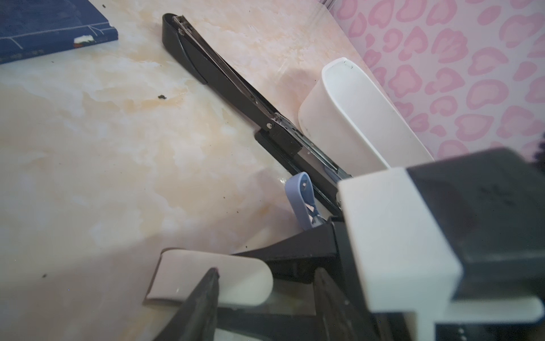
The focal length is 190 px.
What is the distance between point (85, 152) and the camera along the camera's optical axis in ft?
0.420

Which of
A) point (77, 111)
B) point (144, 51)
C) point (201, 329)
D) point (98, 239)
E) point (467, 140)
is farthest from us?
point (467, 140)

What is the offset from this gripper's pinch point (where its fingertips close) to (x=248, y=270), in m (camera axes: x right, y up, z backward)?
(-0.009, -0.002, -0.014)

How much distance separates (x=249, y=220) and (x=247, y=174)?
0.042 metres

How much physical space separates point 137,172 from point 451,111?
0.766m

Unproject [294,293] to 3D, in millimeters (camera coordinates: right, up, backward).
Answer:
(25, -98, -162)

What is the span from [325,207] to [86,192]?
0.217 meters

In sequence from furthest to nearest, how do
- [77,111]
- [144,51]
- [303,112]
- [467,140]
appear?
[467,140] > [303,112] > [144,51] > [77,111]

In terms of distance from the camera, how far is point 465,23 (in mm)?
490

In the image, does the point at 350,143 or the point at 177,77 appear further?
the point at 350,143

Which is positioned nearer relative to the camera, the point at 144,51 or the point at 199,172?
the point at 199,172

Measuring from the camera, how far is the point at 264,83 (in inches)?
10.68

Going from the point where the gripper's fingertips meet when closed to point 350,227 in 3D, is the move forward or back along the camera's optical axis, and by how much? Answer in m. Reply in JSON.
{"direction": "back", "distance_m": 0.040}

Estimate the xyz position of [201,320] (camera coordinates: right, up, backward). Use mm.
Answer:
(-23, -51, -70)

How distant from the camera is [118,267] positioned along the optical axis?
0.113 metres

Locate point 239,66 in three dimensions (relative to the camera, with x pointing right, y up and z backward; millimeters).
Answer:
(-34, 130, -258)

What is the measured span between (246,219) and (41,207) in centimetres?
12.8

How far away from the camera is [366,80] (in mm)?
314

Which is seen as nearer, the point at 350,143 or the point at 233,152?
the point at 233,152

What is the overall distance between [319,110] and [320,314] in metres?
0.196

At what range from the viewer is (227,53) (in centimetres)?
25.7

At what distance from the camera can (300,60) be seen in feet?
1.206

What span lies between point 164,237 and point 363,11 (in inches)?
32.72

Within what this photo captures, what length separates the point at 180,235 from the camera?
137 millimetres

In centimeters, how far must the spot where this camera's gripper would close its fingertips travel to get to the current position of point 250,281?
1.6

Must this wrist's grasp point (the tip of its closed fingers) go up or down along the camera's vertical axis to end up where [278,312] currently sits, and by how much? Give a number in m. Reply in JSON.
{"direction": "down", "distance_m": 0.053}

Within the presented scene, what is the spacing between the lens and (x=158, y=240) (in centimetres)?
12.9
